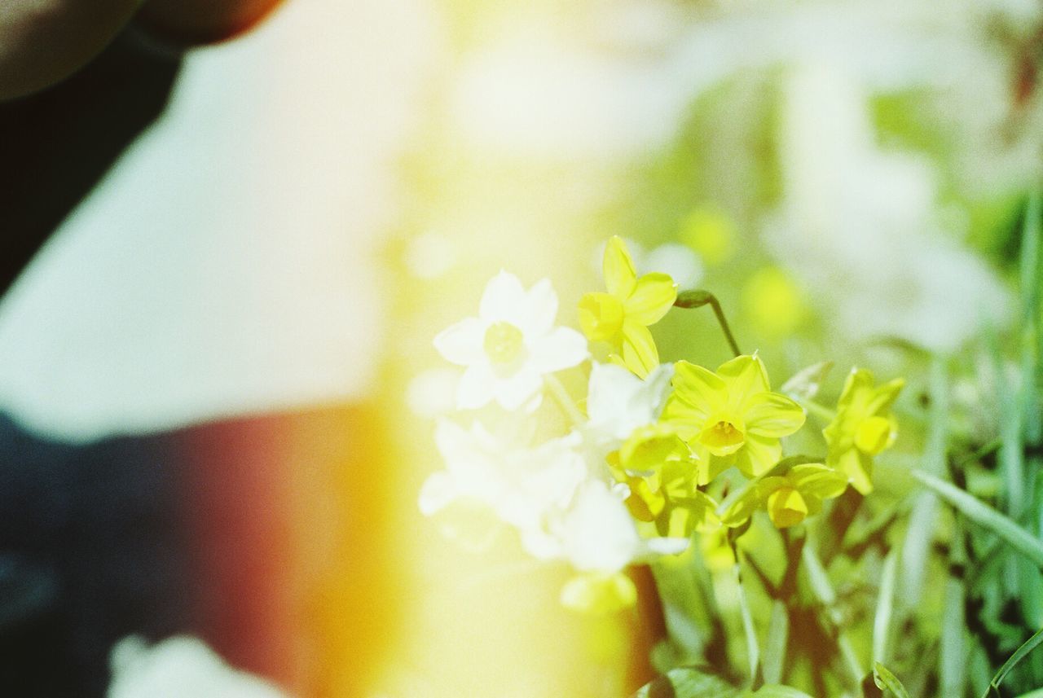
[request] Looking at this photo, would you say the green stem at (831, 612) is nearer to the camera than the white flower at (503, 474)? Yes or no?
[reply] No.
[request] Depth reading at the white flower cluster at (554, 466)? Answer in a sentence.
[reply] The white flower cluster at (554, 466) sits 22.7 centimetres from the camera.
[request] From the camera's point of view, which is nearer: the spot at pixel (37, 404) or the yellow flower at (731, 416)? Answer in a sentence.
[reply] In the depth comparison of the spot at pixel (37, 404) and the yellow flower at (731, 416), the closer one is the yellow flower at (731, 416).
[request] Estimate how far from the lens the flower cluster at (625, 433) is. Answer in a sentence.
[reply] Relative to the camera, the flower cluster at (625, 433) sits at a depth of 22.4 centimetres.
